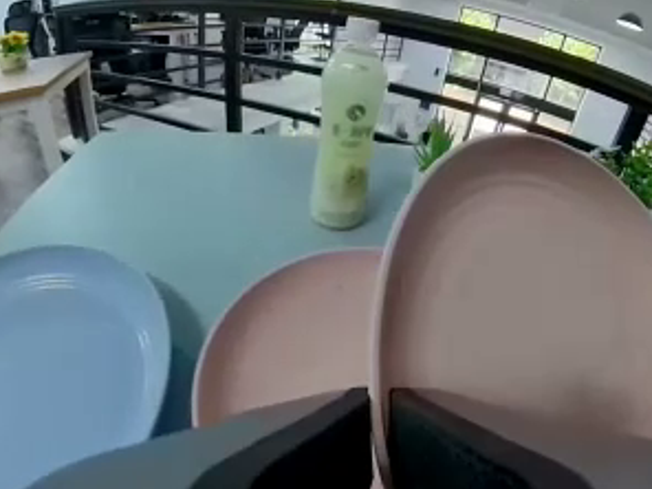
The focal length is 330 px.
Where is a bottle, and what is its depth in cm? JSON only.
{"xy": [353, 82], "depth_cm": 28.6}
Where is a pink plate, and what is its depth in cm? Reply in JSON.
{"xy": [294, 335], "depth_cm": 23.3}
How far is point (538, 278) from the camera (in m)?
0.154
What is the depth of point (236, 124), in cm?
131.7
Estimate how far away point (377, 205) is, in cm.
42.9
